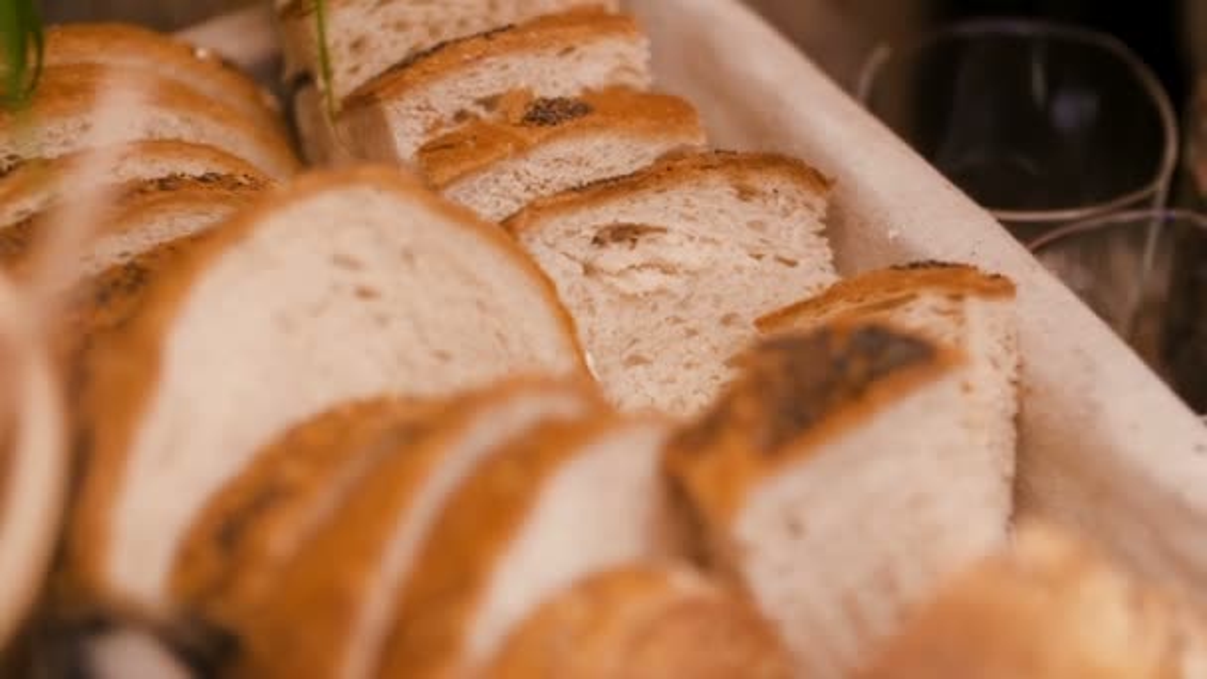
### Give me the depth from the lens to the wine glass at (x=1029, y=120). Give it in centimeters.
50.2cm

